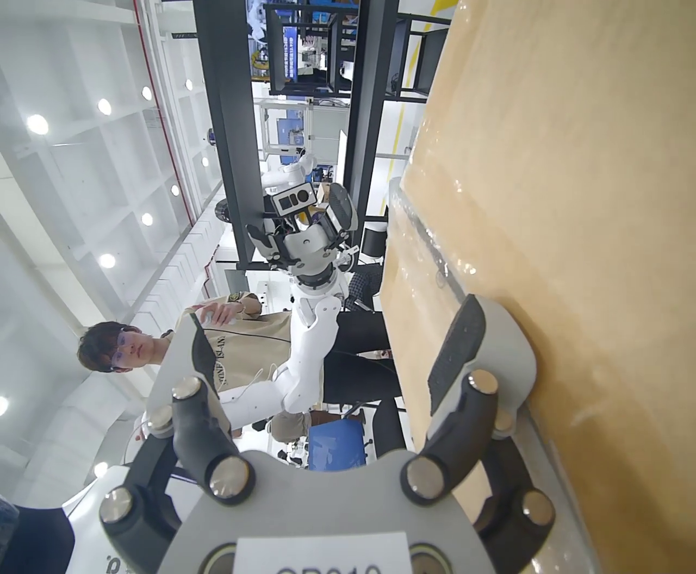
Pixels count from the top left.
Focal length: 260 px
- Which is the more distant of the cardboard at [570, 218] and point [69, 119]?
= point [69, 119]
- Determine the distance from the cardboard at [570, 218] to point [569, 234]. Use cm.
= 0.5
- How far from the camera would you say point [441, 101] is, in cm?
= 14.1
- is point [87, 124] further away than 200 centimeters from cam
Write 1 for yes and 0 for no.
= 1
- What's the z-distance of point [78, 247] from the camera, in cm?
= 329.4
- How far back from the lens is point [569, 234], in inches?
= 2.9
